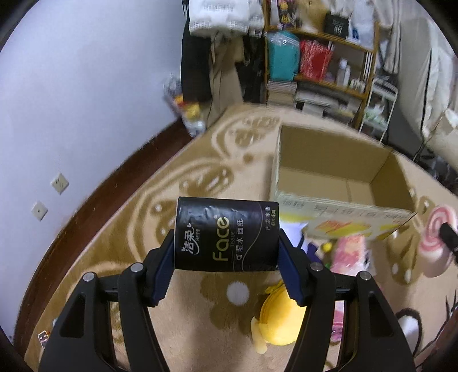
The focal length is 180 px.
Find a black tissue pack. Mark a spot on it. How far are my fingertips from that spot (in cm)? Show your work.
Where the fingertips would meet: pixel (226, 232), depth ~ 13.1 cm
Black tissue pack: pixel (227, 236), depth ~ 9.8 cm
Forward = object depth - fingertip depth = 9.8 - 13.1 = -3.3 cm
Right of the fingertips ~ 0.1 cm
Down from the fingertips ~ -0.6 cm
Straight-line distance = sqrt(forward**2 + right**2 + down**2) = sqrt((-3.3)**2 + 0.1**2 + (-0.6)**2) = 3.4 cm
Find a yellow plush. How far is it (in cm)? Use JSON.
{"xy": [279, 318], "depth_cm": 14.9}
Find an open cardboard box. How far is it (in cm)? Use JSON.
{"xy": [338, 172], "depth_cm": 31.1}
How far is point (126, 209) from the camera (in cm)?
33.4
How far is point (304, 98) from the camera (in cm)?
97.8
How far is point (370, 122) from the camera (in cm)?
78.9
